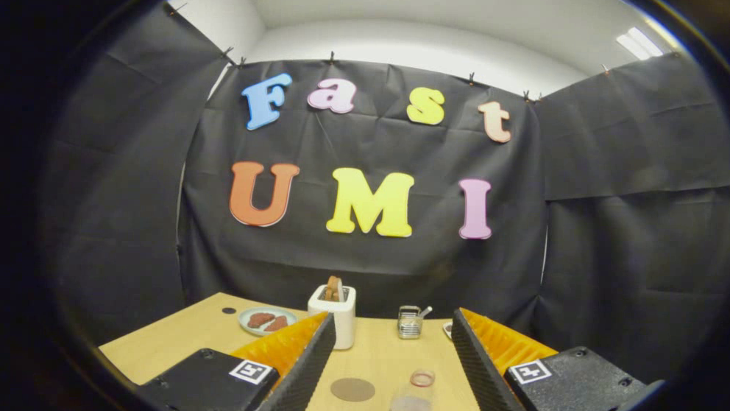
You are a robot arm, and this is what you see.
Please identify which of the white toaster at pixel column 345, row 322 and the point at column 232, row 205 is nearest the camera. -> The white toaster at pixel column 345, row 322 sits closer.
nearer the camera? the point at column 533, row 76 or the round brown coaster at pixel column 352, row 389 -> The round brown coaster at pixel column 352, row 389 is closer.
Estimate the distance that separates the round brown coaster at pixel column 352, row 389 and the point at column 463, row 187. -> Somewhere around 951 mm.
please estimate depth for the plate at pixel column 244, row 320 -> 630 mm.
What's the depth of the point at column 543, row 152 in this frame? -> 1006 mm or so.
